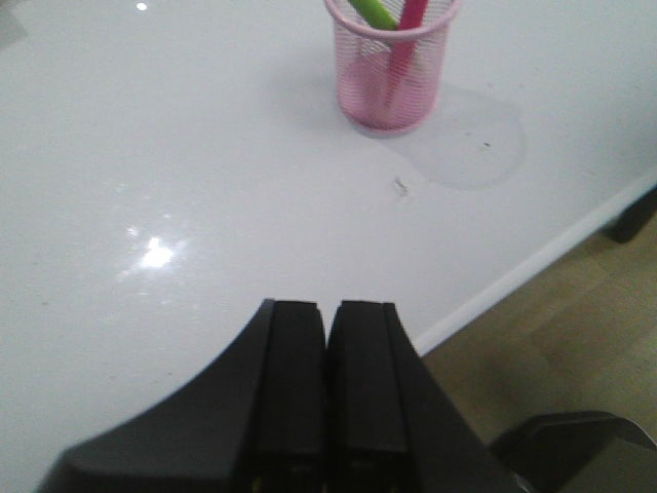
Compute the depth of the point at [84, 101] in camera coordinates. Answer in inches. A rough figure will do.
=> 17
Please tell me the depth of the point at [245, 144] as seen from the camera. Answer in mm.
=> 396
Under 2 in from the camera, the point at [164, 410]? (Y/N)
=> N
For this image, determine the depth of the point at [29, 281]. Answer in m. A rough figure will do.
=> 0.35
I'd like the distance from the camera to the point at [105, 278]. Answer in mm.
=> 352
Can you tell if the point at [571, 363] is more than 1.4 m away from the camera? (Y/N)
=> N
